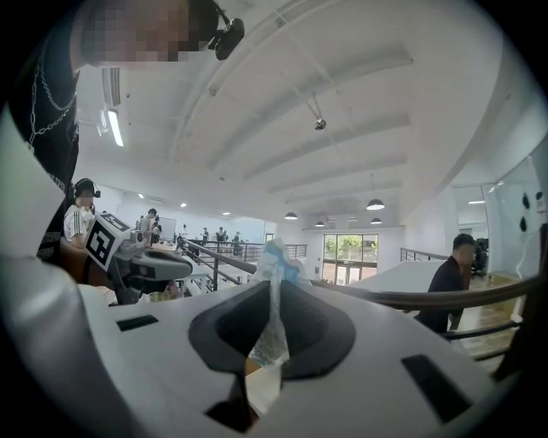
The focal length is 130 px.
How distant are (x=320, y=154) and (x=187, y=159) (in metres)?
4.574

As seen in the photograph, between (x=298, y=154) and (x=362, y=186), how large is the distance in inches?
128.48

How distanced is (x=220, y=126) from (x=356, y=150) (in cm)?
374.6

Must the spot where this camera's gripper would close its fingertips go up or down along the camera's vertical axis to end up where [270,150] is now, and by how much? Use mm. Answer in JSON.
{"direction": "up", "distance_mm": 2124}

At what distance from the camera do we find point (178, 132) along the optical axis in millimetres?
2385

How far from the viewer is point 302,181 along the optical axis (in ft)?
17.089

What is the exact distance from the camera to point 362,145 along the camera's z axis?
2853mm

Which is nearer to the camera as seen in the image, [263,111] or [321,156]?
[263,111]

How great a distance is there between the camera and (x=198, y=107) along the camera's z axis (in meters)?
1.788

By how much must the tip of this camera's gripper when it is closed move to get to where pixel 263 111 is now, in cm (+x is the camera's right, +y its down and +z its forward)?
(-24.6, -232.6, 219.3)

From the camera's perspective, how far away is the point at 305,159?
3.926m

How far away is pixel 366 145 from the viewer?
2.843m

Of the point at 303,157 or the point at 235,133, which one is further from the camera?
the point at 303,157

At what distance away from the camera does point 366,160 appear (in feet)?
11.248

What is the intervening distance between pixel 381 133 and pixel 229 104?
11.739ft

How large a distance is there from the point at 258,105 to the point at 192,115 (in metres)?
1.373

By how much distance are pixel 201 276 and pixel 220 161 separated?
3.724m

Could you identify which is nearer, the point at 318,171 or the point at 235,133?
the point at 235,133

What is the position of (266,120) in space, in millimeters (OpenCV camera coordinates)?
(-180, -2099, 2387)

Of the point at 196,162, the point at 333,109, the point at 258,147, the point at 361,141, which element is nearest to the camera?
the point at 333,109

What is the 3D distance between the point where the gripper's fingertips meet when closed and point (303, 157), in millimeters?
4331

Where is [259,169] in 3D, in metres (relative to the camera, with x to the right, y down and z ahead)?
(-0.621, -1.847, 4.784)

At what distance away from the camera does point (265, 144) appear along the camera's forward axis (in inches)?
134.48

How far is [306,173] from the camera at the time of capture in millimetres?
4794

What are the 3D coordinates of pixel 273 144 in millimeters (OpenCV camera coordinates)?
(-44, -2108, 3403)

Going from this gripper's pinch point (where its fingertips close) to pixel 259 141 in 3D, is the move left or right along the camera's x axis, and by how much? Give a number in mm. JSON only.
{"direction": "left", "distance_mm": 445}

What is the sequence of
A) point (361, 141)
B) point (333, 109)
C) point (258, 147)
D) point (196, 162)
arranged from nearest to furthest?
point (333, 109) → point (361, 141) → point (258, 147) → point (196, 162)
